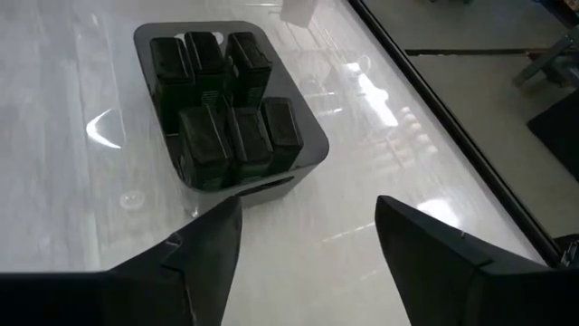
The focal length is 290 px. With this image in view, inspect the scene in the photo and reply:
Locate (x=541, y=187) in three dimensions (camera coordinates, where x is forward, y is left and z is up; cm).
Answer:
(187.9, -163.4, -16.4)

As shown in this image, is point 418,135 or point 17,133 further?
point 418,135

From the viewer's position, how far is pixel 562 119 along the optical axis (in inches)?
82.79

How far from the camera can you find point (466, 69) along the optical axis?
8.022ft

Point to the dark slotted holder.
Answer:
[226,108]

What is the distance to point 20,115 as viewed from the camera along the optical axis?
0.289m

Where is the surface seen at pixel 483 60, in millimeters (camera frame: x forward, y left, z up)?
(2629, -1761, 921)

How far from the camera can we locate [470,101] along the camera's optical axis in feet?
7.186

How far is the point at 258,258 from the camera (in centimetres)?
28.5

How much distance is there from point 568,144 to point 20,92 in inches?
114.09

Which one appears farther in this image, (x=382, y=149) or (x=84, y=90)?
(x=382, y=149)

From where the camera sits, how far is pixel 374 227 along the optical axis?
0.342 meters

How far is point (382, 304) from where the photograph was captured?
0.296 m

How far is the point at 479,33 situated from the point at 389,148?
3.299 meters

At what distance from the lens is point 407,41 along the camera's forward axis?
7.923ft

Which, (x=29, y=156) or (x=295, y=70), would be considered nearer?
(x=29, y=156)

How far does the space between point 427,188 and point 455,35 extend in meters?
2.968

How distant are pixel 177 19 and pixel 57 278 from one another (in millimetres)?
475
